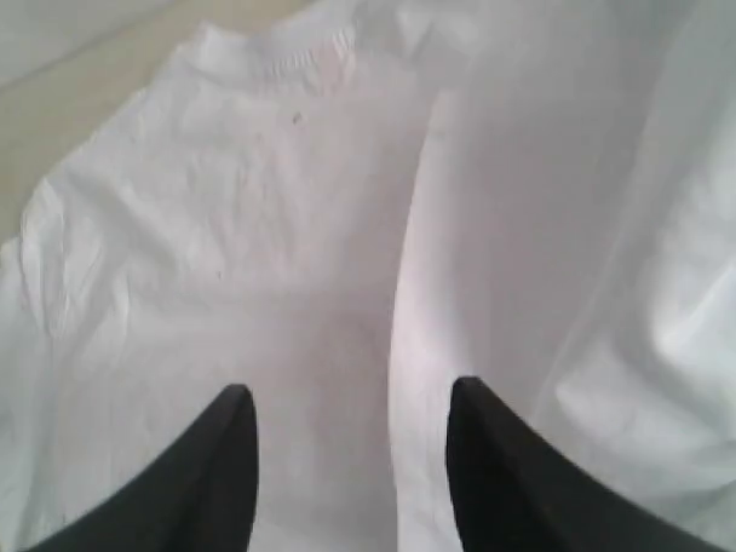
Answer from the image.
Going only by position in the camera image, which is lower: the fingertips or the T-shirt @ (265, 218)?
In the camera image, the fingertips appear lower than the T-shirt @ (265, 218).
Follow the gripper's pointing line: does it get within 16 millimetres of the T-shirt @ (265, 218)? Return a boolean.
False
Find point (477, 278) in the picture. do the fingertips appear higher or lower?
The fingertips are lower in the picture.
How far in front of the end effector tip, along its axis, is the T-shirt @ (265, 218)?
17 centimetres from the fingertips.
